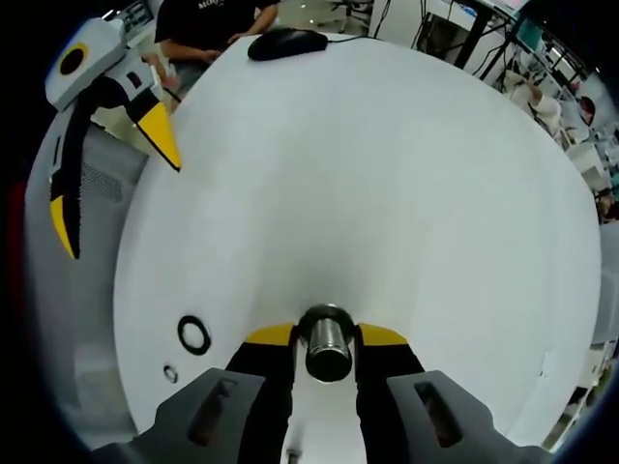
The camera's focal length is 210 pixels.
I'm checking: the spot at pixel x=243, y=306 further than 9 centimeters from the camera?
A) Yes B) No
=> A)
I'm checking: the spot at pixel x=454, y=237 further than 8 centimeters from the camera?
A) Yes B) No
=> A)
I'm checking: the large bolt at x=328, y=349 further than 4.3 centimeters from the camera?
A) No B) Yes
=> B)
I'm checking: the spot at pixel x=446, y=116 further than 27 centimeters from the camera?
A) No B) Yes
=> A)
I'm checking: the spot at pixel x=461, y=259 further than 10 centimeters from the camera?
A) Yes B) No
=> A)
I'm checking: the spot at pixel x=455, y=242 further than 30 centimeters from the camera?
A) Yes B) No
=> B)
